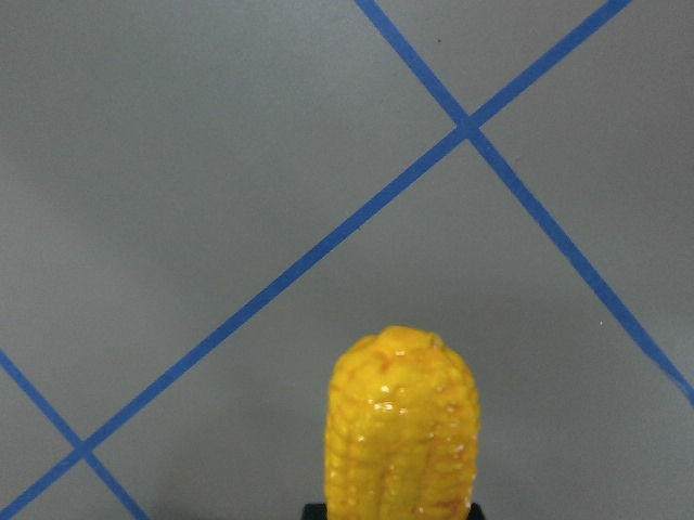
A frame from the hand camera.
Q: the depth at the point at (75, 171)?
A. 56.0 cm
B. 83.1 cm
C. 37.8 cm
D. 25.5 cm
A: C.
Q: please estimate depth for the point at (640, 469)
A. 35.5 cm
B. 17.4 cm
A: A.
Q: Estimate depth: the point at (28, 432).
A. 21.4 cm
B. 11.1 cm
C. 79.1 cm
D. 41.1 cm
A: D.
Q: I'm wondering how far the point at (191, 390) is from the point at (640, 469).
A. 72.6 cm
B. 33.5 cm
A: B.
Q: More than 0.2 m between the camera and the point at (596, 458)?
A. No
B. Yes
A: B.
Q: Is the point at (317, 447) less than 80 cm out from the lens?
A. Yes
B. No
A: A.
